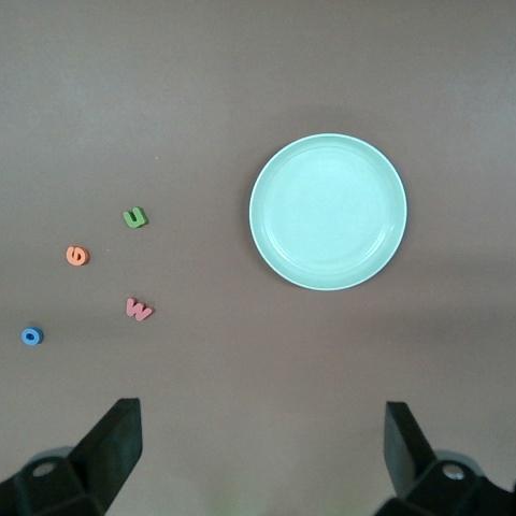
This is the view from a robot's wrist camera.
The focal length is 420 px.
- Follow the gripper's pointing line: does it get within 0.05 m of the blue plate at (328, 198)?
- No
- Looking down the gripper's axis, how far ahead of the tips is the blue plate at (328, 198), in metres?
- I'd say 0.390 m.
